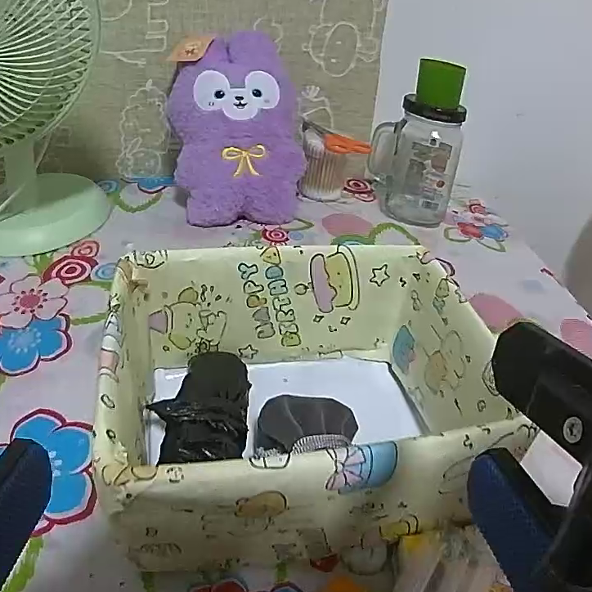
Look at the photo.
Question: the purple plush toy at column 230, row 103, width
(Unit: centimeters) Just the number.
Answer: 12.3

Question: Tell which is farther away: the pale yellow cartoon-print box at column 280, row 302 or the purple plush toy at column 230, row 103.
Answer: purple plush toy

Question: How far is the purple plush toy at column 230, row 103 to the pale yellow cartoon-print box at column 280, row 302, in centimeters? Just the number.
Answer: 27.3

